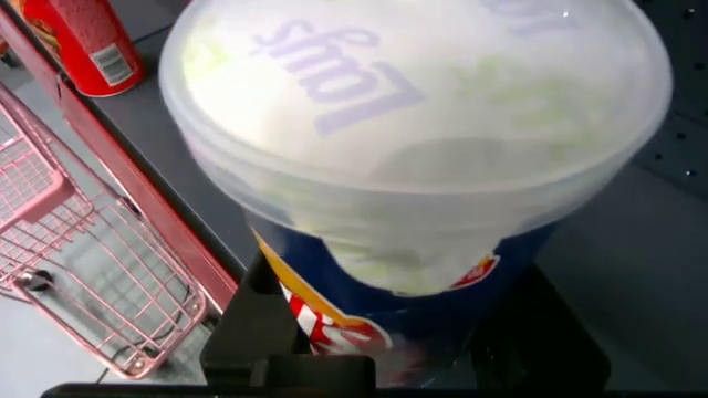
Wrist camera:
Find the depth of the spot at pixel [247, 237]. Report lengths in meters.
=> About 0.263 metres.
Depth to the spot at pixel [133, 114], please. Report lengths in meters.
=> About 0.334 metres.
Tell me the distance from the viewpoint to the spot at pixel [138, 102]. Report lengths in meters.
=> About 0.344 metres.
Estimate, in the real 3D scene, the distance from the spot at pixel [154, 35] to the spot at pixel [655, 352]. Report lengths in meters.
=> About 0.531 metres.
